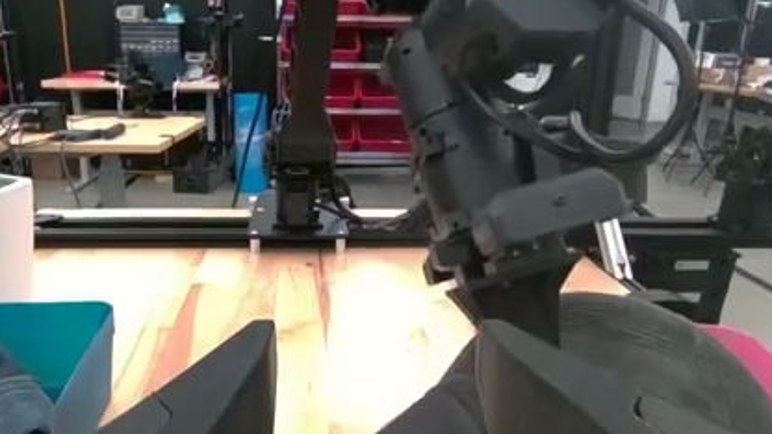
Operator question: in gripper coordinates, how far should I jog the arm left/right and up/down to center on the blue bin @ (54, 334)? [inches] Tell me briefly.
Move the gripper 8.4 inches left and 6.2 inches down.
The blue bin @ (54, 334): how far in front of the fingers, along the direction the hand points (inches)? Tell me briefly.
It's 11.7 inches.
